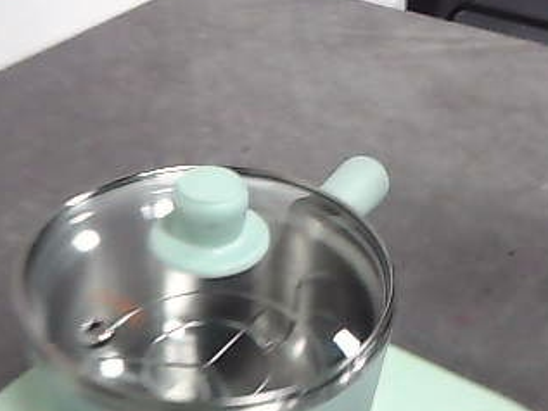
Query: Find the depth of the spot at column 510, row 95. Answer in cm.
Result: 79.2
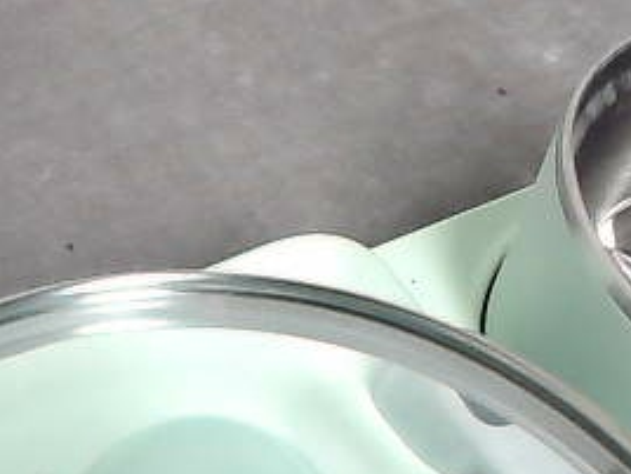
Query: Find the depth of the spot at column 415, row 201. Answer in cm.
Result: 46.9
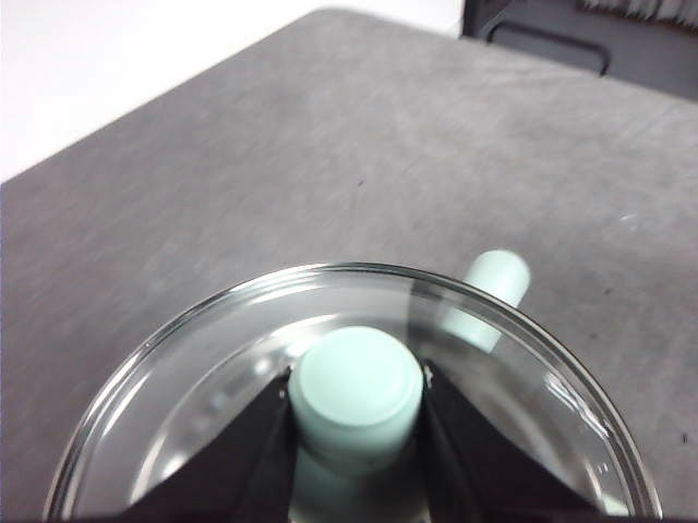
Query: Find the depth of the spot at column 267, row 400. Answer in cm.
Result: 10.0
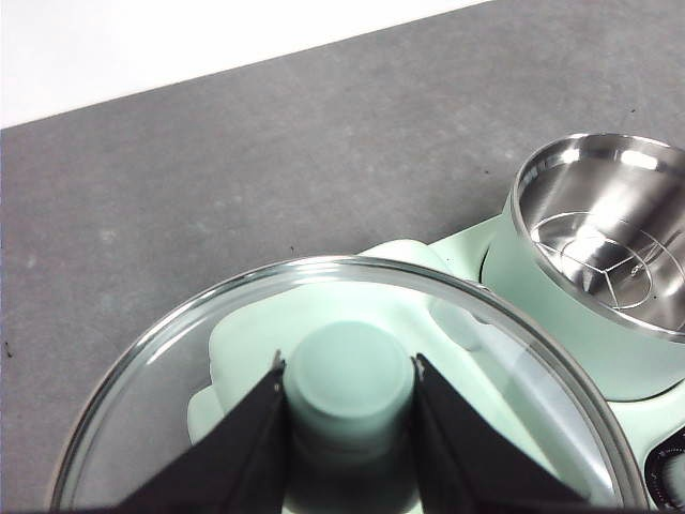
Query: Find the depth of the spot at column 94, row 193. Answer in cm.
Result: 46.6
